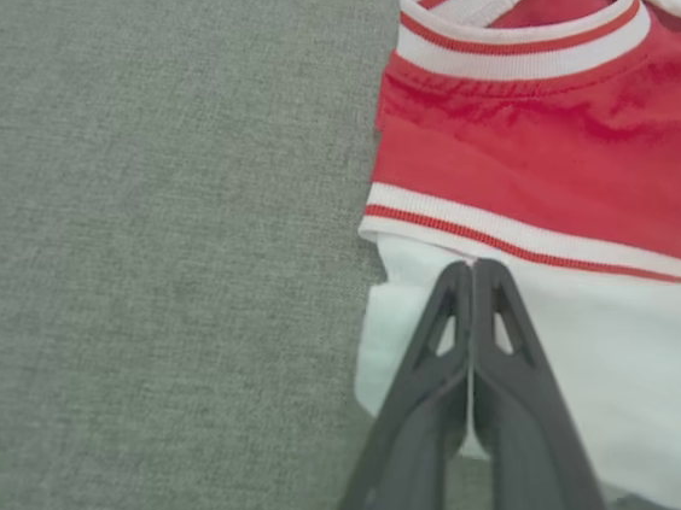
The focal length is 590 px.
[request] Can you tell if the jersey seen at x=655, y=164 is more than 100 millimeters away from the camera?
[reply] yes
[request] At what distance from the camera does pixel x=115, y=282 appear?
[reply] 160 millimeters
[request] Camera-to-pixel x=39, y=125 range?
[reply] 189 millimeters
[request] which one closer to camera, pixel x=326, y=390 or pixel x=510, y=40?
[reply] pixel x=326, y=390
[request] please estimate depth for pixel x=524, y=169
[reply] 176 millimeters
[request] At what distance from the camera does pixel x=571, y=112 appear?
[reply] 185 millimeters
